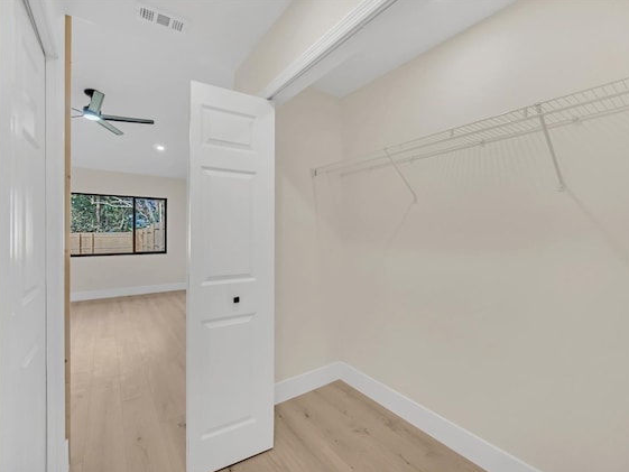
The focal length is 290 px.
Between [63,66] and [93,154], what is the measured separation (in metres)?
4.07

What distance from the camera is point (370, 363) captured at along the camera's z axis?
2.40 meters

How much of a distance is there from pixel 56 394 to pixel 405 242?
2.17 metres

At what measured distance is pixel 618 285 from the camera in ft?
4.09

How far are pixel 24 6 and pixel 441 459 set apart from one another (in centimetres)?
287

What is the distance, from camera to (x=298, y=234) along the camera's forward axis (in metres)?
2.43

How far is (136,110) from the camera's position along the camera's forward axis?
10.4 feet

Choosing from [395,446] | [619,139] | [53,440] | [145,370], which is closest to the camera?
[619,139]

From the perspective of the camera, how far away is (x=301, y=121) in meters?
2.45

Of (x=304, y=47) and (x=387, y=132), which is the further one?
(x=387, y=132)

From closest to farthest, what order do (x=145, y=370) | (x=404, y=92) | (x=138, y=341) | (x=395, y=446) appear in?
(x=395, y=446) → (x=404, y=92) → (x=145, y=370) → (x=138, y=341)

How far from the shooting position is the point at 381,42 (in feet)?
6.32

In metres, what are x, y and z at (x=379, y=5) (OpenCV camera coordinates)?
(0.24, -0.84, 1.06)

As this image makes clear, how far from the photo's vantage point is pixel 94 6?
1594mm

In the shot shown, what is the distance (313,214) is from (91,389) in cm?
234

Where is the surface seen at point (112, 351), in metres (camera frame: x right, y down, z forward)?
(-2.21, 1.26, 3.28)

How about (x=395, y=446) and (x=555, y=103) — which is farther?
(x=395, y=446)

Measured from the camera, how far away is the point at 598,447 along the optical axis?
130cm

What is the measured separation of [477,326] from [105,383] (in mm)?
2970

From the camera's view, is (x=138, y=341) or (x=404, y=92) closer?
(x=404, y=92)

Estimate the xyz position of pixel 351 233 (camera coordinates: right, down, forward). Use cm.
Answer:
(33, -2, 260)

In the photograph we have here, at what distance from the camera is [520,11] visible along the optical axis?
1.54 meters

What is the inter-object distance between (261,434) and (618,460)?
1739 millimetres
